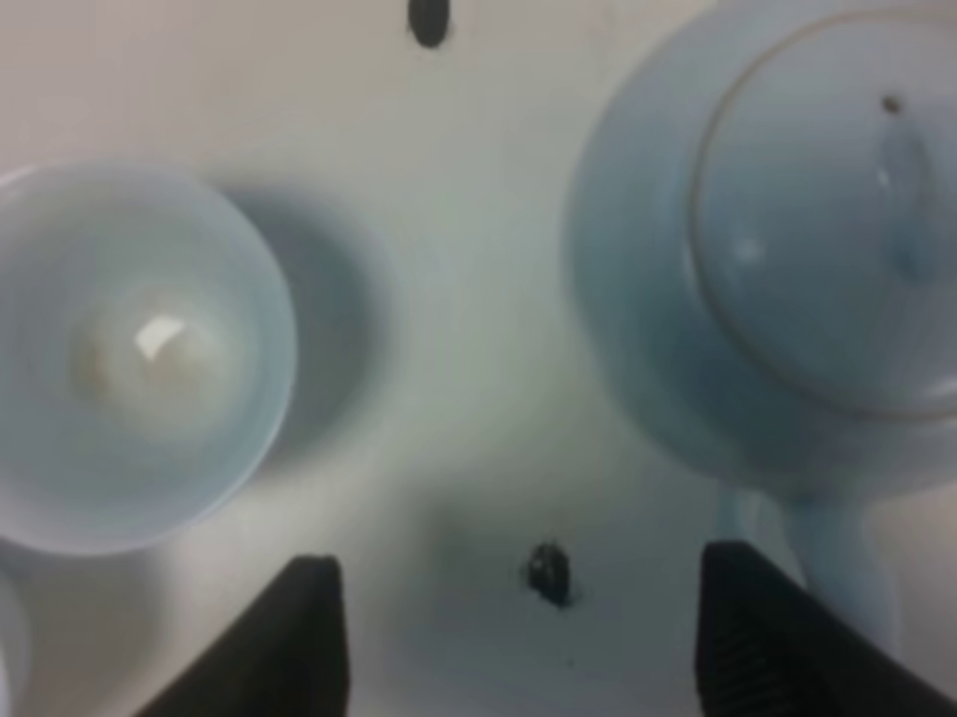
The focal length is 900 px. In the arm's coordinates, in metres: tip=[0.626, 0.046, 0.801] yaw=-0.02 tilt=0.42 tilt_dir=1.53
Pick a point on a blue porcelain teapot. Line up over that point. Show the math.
Blue porcelain teapot: pixel (658, 330)
Spot straight below the gripper: (498, 535)
Gap right in the picture: about 0.030 m
Gap up in the picture: about 0.039 m
Picture right, in the arm's axes = (cos(yaw), sin(yaw)) = (cos(-0.02), sin(-0.02)) = (1.000, -0.020)
Picture up, in the arm's axes = (-sin(yaw), cos(yaw)) = (0.020, 1.000)
Move = gap right * picture right + gap up * picture up = 0.030 * (1.000, -0.020) + 0.039 * (0.020, 1.000) = (0.031, 0.038) m
Target = tip + move = (0.626, 0.046) + (0.031, 0.038) = (0.657, 0.084) m
Distance to move = sqrt(0.031^2 + 0.038^2) = 0.049 m
Lined up to begin with (within 0.02 m)? 0.049 >= 0.02, so no
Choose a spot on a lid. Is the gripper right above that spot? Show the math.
Lid: pixel (838, 224)
Spot straight below the gripper: (498, 535)
Gap right in the picture: about 0.064 m
Gap up in the picture: about 0.057 m
Picture right, in the arm's axes = (cos(yaw), sin(yaw)) = (cos(-0.02), sin(-0.02)) = (1.000, -0.020)
Picture up, in the arm's axes = (-sin(yaw), cos(yaw)) = (0.020, 1.000)
Move = gap right * picture right + gap up * picture up = 0.064 * (1.000, -0.020) + 0.057 * (0.020, 1.000) = (0.065, 0.056) m
Target = tip + move = (0.626, 0.046) + (0.065, 0.056) = (0.691, 0.102) m
Distance to move = sqrt(0.065^2 + 0.056^2) = 0.086 m
Lined up (within 0.02 m)? 0.086 >= 0.02, so no
